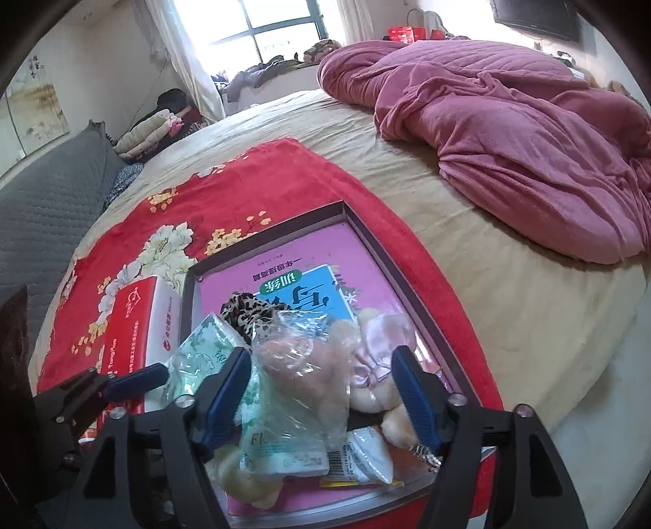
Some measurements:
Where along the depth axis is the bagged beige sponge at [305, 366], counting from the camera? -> 4.6 in
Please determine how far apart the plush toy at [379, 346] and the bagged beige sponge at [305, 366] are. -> 1.9 in
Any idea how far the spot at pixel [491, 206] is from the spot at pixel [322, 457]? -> 12.8 in
